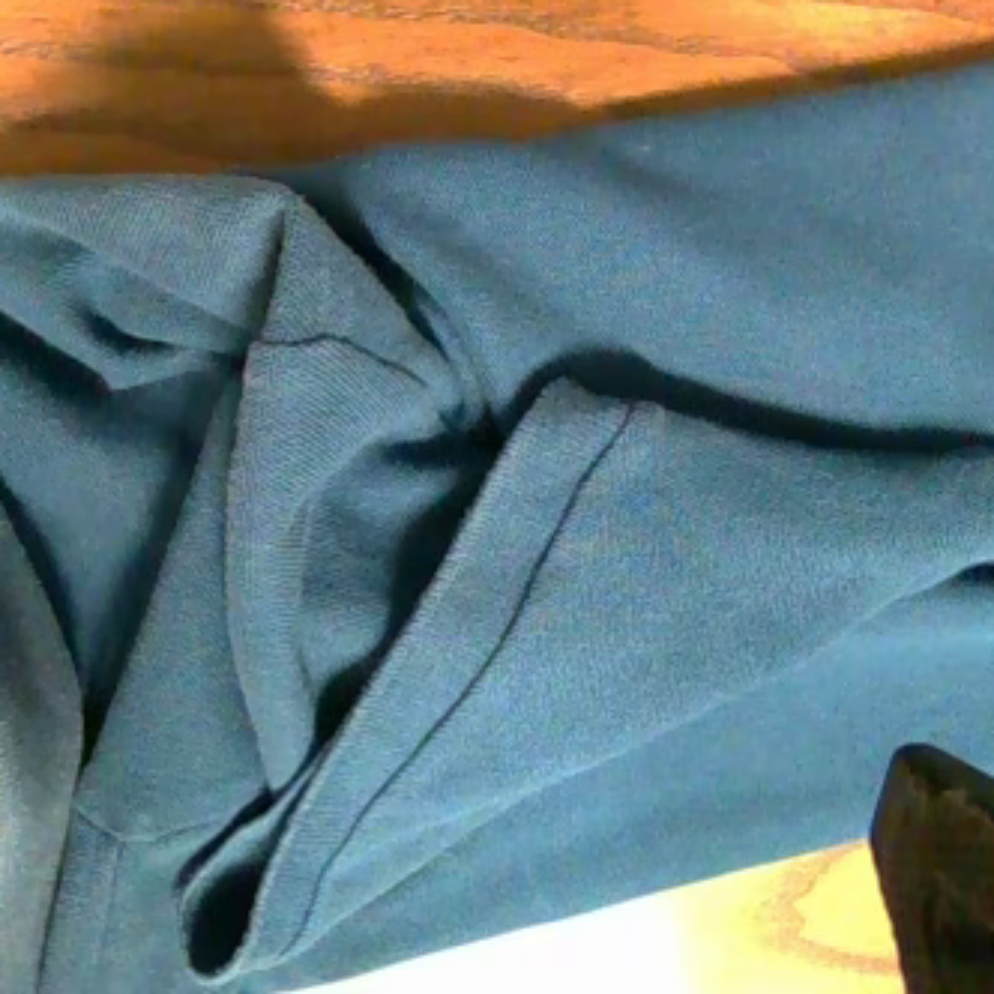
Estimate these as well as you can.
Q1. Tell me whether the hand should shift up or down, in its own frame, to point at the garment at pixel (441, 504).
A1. It's down.

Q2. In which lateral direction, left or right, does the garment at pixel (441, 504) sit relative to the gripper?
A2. Right, judging by the image.

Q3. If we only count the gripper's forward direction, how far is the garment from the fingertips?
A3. I'd say 5.3 inches.

